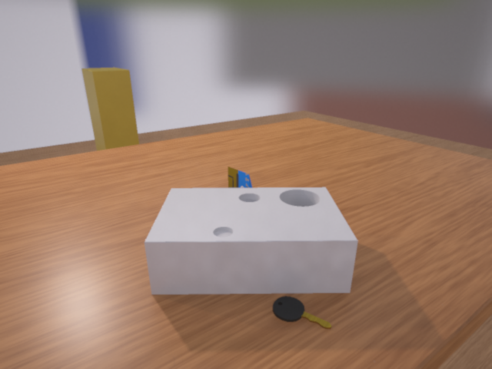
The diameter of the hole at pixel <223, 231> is 0.7 inches.
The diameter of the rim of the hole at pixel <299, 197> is 1.8 inches.
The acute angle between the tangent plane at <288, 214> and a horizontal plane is 0 degrees.
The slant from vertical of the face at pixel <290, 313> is 90 degrees.
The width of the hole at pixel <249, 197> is 0.9 inches.
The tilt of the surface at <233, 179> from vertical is 0 degrees.
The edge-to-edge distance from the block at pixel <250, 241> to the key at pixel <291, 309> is 0.3 inches.
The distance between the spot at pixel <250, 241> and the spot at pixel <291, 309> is 2.7 inches.
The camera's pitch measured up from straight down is 67 degrees.
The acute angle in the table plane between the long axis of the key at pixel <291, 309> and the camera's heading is 75 degrees.
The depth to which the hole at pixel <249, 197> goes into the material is 0.3 inches.
